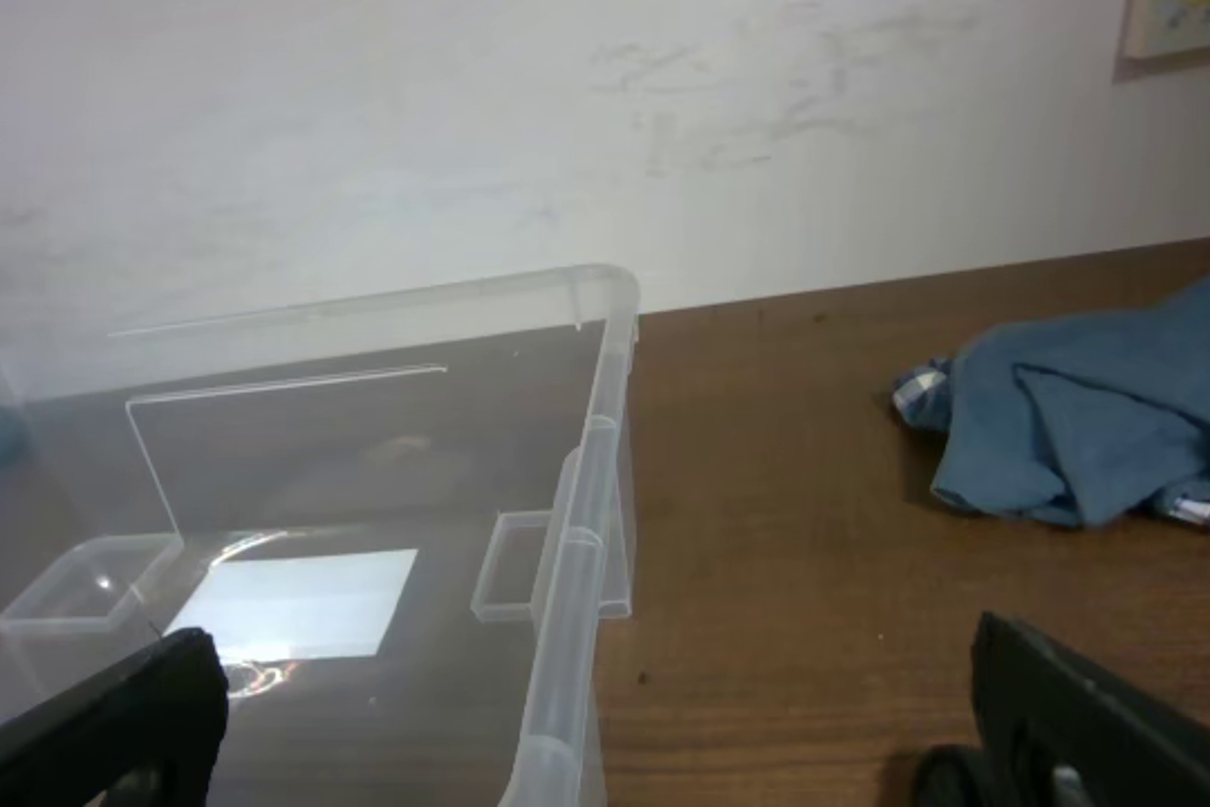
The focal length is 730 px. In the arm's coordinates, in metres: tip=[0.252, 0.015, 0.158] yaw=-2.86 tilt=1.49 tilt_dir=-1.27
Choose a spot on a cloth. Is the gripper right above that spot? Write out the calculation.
Cloth: pixel (1108, 413)
Going straight down, the gripper lands: below the picture
Gap right in the picture ~ 0.225 m
Gap up in the picture ~ 0.220 m
Picture right, in the arm's axes = (cos(yaw), sin(yaw)) = (cos(-2.86), sin(-2.86)) = (-0.961, -0.278)
Picture up, in the arm's axes = (-sin(yaw), cos(yaw)) = (0.278, -0.961)
Move = gap right * picture right + gap up * picture up = 0.225 * (-0.961, -0.278) + 0.220 * (0.278, -0.961) = (-0.155, -0.274) m
Goal = tip + move = (0.252, 0.015) + (-0.155, -0.274) = (0.097, -0.259) m
Distance to move = sqrt((-0.155)**2 + (-0.274)**2) = 0.315 m
Lined up (within 0.02 m)? 0.315 >= 0.02, so no
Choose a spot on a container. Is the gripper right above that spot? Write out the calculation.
Container: pixel (321, 480)
Going straight down, the gripper lands: below the picture
Gap right in the picture ~ -0.171 m
Gap up in the picture ~ 0.276 m
Picture right, in the arm's axes = (cos(yaw), sin(yaw)) = (cos(-2.86), sin(-2.86)) = (-0.961, -0.278)
Picture up, in the arm's axes = (-sin(yaw), cos(yaw)) = (0.278, -0.961)
Move = gap right * picture right + gap up * picture up = -0.171 * (-0.961, -0.278) + 0.276 * (0.278, -0.961) = (0.241, -0.218) m
Goal = tip + move = (0.252, 0.015) + (0.241, -0.218) = (0.493, -0.203) m
Distance to move = sqrt(0.241**2 + (-0.218)**2) = 0.325 m
Lined up (within 0.02 m)? 0.325 >= 0.02, so no
